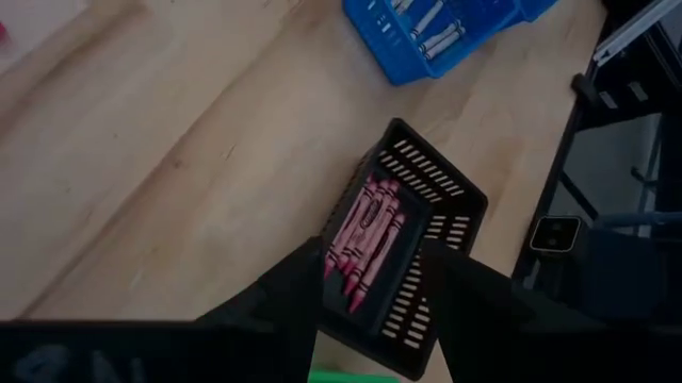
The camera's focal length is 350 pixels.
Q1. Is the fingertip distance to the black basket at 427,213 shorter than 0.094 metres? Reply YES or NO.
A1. NO.

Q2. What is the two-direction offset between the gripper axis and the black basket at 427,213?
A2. 0.067 metres to the right and 0.070 metres down.

